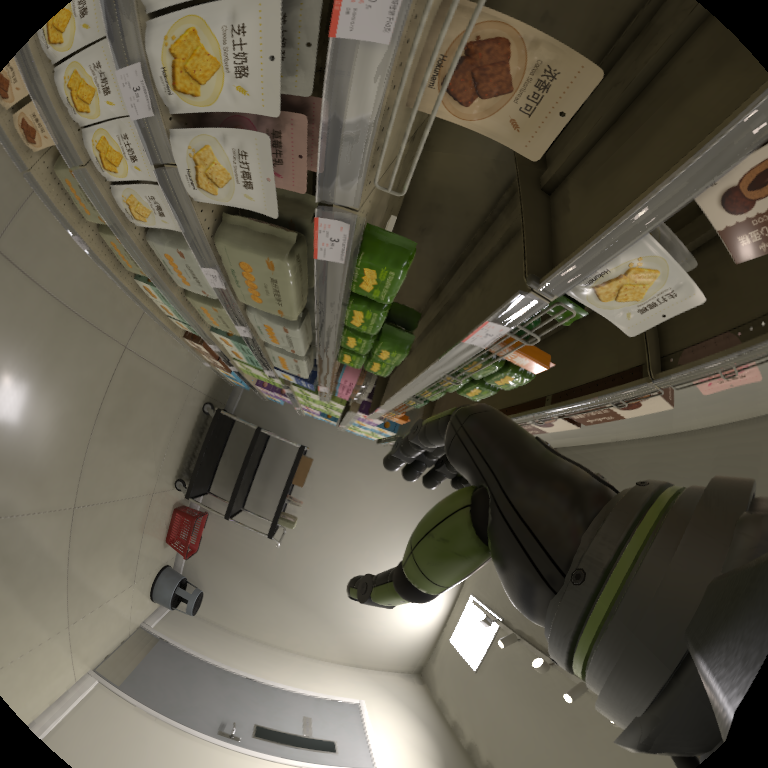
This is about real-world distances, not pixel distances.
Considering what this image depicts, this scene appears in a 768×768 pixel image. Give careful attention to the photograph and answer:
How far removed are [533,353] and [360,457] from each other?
2378mm

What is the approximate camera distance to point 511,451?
0.092 meters

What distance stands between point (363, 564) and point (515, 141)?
9.588ft

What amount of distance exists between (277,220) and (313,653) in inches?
134.48

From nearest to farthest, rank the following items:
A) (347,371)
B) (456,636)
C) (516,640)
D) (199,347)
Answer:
(347,371) → (199,347) → (516,640) → (456,636)

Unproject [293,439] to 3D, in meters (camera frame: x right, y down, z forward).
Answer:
(-0.808, 0.495, 2.547)

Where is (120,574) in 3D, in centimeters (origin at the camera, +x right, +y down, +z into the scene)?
(-171.9, 124.3, 110.5)

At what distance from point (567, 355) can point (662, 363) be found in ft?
0.812

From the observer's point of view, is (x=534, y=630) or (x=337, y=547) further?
(x=337, y=547)

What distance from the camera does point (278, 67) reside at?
0.126 meters

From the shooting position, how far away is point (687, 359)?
0.253 metres

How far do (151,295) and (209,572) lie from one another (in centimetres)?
256.7

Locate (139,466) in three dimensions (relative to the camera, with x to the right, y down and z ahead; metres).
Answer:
(-1.433, 0.484, 1.288)

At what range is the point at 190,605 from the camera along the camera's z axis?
1.636m

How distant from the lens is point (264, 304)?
0.537 metres

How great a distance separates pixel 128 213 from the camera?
1.108ft

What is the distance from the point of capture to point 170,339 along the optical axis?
1.302m

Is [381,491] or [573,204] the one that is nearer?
[573,204]

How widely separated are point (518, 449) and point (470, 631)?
3.025 metres

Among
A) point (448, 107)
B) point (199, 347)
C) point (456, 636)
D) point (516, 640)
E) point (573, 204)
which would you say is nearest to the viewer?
point (448, 107)

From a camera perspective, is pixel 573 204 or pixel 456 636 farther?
pixel 456 636

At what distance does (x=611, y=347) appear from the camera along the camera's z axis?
0.418m

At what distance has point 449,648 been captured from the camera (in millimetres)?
2084
